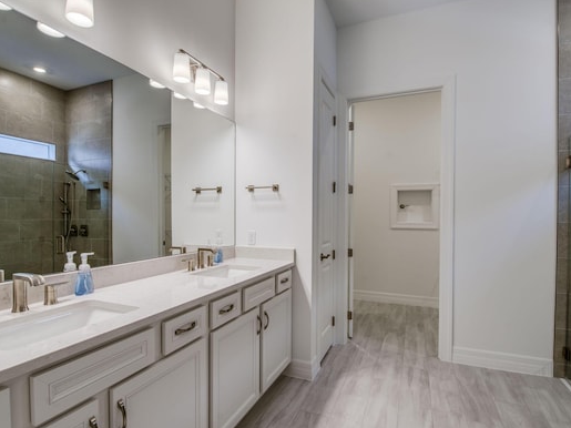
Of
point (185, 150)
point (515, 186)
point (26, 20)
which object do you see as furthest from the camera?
point (515, 186)

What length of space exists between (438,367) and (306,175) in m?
1.92

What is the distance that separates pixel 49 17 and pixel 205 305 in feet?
4.61

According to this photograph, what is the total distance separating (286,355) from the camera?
227 centimetres

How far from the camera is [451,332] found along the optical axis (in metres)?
2.70

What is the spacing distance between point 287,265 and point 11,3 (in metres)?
1.91

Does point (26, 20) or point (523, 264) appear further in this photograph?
point (523, 264)

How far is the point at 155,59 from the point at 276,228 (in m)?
1.39

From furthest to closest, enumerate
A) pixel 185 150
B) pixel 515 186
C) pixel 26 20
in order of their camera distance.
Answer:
pixel 515 186, pixel 185 150, pixel 26 20

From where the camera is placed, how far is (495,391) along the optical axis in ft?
7.36

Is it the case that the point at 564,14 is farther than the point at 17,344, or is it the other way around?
the point at 564,14

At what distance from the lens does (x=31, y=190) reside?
4.21 ft

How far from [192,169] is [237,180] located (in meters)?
0.44

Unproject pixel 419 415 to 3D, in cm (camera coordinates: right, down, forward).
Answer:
(84, 126, 196)

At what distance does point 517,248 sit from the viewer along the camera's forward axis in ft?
8.43

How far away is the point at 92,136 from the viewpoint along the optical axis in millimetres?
1527

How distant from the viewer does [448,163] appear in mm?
2716

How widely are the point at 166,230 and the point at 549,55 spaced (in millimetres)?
3176

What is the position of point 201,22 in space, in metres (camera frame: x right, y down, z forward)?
(-0.60, -1.36, 2.23)

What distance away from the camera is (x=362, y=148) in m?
4.59

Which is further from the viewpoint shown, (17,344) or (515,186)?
(515,186)

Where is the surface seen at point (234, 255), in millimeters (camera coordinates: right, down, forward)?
(-420, 341, 2558)

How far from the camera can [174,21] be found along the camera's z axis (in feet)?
6.55
